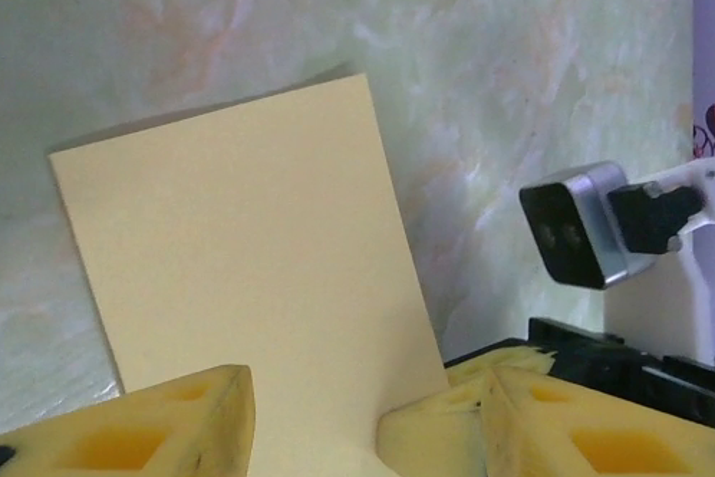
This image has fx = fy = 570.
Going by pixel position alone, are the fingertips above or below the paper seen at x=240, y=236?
below
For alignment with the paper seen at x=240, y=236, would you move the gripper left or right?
left
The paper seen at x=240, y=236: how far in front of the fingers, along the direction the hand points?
about 61 mm
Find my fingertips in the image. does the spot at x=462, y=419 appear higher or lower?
lower
